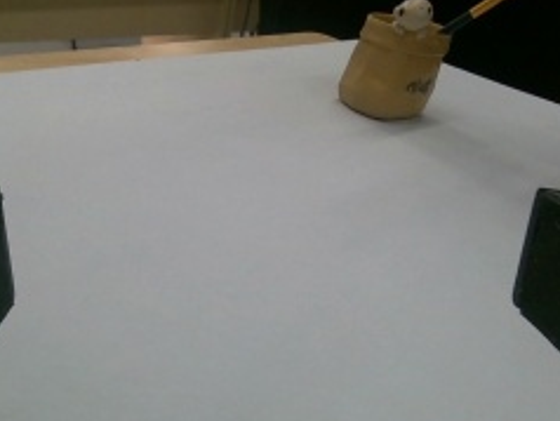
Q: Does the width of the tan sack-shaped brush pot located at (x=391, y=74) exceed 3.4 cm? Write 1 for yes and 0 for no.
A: 1
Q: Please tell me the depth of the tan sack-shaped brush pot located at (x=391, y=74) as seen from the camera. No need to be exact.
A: 43 cm
